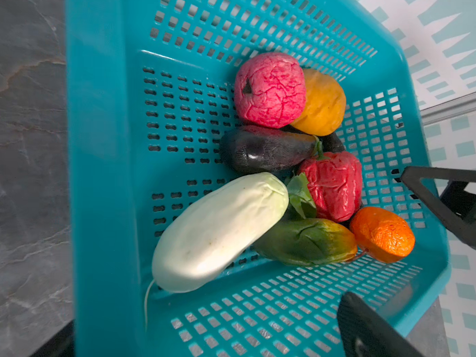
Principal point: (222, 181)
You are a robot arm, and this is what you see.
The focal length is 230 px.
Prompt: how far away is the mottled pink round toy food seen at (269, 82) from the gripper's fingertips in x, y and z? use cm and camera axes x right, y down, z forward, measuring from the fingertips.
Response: (3.7, -12.6, 10.1)

